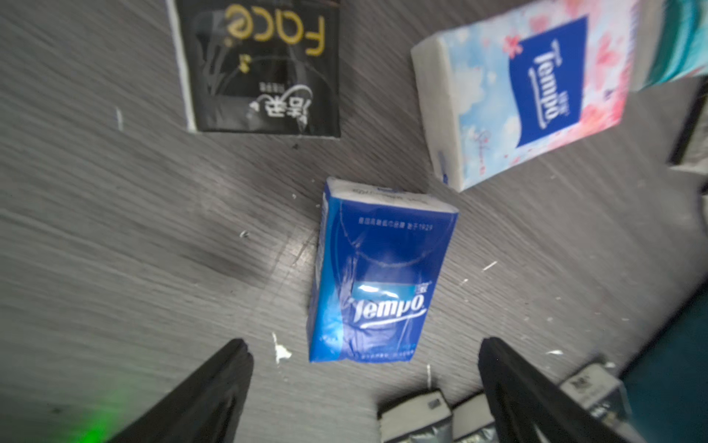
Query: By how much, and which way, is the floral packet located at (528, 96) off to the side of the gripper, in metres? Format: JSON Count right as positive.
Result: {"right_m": 0.058}
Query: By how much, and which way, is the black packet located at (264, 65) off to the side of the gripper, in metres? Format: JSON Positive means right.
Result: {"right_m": -0.028}
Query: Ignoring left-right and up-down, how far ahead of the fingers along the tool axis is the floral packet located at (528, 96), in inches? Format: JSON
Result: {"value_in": 1.2}
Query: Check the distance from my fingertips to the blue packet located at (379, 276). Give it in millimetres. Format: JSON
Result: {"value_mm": 30}
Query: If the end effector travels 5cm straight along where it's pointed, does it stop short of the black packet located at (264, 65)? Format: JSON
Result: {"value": false}
